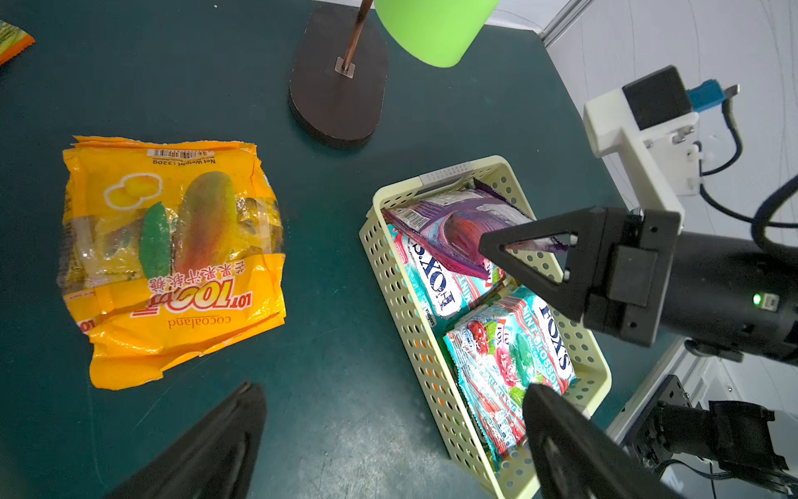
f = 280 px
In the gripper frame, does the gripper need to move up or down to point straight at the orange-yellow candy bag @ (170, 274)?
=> down
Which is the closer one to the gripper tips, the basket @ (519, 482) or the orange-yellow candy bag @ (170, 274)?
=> the orange-yellow candy bag
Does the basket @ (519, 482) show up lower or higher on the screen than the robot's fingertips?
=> lower
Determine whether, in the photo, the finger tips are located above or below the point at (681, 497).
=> above
